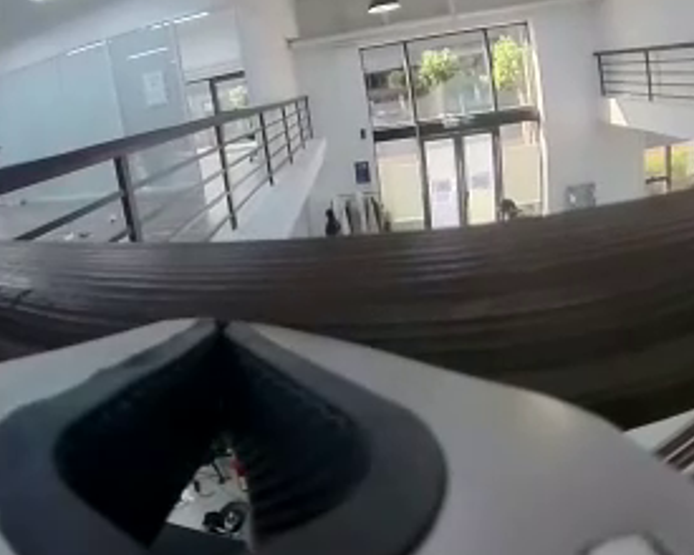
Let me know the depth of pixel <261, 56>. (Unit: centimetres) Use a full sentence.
The camera is separated from pixel <261, 56> by 427.6 cm.
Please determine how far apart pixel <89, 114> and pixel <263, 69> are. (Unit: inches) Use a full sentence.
From pixel <89, 114> to pixel <263, 69> it is 105.7 in.
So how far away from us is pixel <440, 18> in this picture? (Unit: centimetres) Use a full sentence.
The camera is separated from pixel <440, 18> by 593.0 cm.
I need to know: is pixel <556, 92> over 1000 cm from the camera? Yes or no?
No.
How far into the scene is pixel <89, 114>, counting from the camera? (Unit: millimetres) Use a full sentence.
Looking through the camera, pixel <89, 114> is about 4178 mm away.
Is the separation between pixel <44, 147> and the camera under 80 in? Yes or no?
No.
